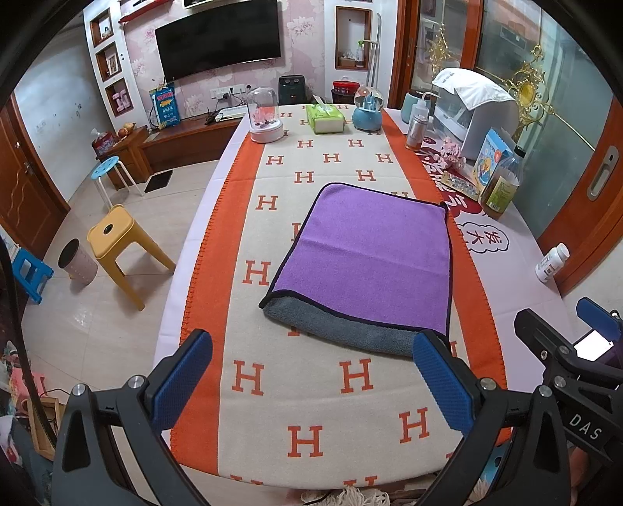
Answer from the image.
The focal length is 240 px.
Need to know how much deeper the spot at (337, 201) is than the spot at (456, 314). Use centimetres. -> 13.8 cm
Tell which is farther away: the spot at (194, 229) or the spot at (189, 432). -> The spot at (194, 229)
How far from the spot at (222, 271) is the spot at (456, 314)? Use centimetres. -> 40.8 cm
